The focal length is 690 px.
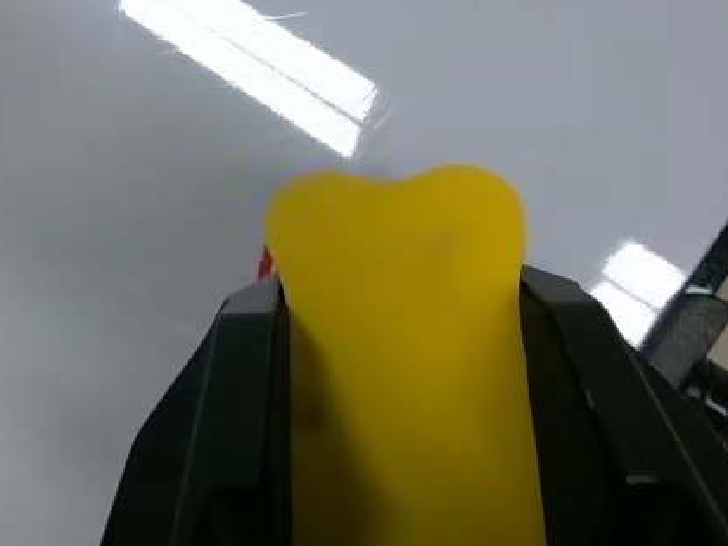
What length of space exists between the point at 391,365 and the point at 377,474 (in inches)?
0.52

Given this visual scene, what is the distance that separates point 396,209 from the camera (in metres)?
0.09

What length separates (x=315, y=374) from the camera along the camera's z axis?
8.7 centimetres

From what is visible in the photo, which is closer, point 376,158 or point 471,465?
point 471,465

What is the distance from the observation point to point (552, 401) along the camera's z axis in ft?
0.26

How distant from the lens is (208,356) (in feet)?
0.25

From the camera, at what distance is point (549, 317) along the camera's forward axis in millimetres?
83

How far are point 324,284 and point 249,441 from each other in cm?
3.0

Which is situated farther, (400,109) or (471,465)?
(400,109)

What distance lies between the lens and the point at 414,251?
0.303ft

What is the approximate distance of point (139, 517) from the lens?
6.1 centimetres

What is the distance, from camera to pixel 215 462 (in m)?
0.06

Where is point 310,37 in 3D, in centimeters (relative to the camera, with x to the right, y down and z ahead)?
(-1.1, -4.7, 13.2)

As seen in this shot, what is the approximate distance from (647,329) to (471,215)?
0.04 m

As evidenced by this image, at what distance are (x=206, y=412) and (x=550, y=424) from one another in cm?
3.8

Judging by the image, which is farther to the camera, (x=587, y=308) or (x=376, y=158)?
(x=376, y=158)

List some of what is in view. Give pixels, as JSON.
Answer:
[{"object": "black knob", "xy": [725, 398]}]

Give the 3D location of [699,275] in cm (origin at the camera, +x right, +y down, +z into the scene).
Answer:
(5.6, 0.0, 11.8)
